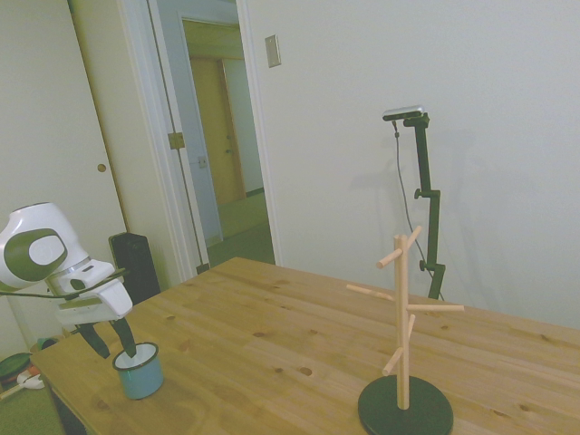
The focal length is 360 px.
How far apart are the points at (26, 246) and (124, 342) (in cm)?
26.7
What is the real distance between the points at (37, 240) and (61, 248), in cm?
4.6
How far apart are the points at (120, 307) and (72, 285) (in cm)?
9.7
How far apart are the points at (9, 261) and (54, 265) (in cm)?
6.7
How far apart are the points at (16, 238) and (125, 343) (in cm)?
28.8
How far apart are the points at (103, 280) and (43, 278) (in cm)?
10.3
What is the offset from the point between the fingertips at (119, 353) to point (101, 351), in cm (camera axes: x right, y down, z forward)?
-4.3, -0.3, 0.8
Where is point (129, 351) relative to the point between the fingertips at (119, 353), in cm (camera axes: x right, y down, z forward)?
3.6, -1.8, -3.2
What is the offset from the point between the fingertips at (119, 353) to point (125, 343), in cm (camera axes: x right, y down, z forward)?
3.2, -3.5, -3.9
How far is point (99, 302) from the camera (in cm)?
68.7
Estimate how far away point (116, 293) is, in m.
0.683
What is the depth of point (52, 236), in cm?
62.5
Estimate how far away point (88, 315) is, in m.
0.716
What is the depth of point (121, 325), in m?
0.719
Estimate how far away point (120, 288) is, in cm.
69.4
